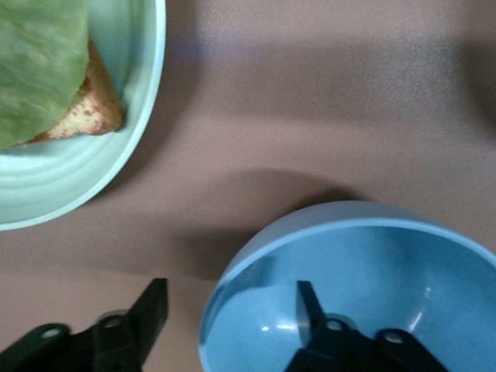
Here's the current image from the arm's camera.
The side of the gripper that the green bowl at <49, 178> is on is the left.
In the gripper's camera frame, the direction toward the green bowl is up.
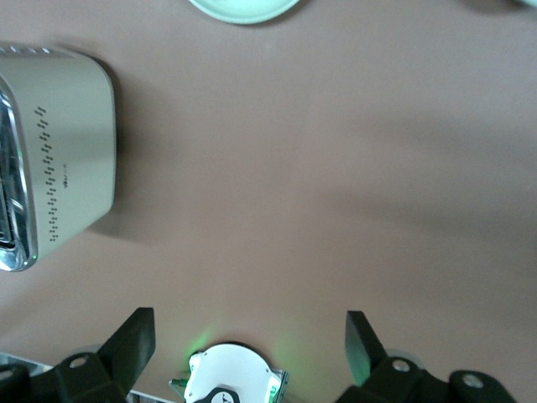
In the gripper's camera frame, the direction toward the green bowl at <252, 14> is up.
